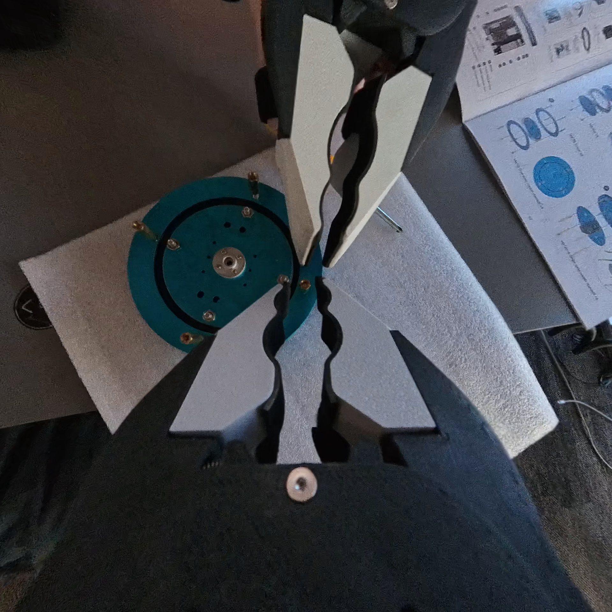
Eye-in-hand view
1. Looking at this photo, is point column 520, row 288 or point column 359, row 212 farther from where the picture was taken? Answer in a sentence.
Checking point column 520, row 288 against point column 359, row 212, the farther from the camera turns out to be point column 520, row 288.
2. How far apart are point column 520, row 288 and point column 600, row 313 in real space, point to point, in millimeters? Answer in a sentence.
In the real scene, point column 520, row 288 and point column 600, row 313 are separated by 73 millimeters, point to point.
3. whats closer to the camera point column 540, row 104 or point column 360, row 59
Answer in a sentence.
Looking at point column 540, row 104 and point column 360, row 59, the camera sits closer to point column 360, row 59.
4. Has point column 25, row 408 got more than 400 millimeters of space between it and the camera?
Nope.
